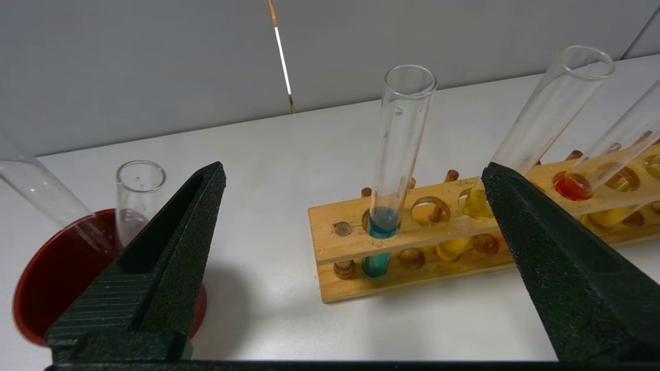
In this image, the depth of point x=342, y=197 is roughly 314 mm.
The real-world distance between point x=630, y=157 and point x=296, y=178 is approximately 247 mm.
Measured point to point, point x=392, y=144 and point x=414, y=258 are 152 mm apart.
The z-distance from the camera to point x=269, y=256 is 285 mm.
By my estimate, point x=392, y=144 is 134 mm from the camera.
Point x=630, y=157 lies at roughly 169 mm from the camera.
Point x=414, y=258 lies at roughly 260 mm from the camera.
In this photo, of point x=432, y=257 and point x=296, y=178, the one closer to the camera is point x=432, y=257.
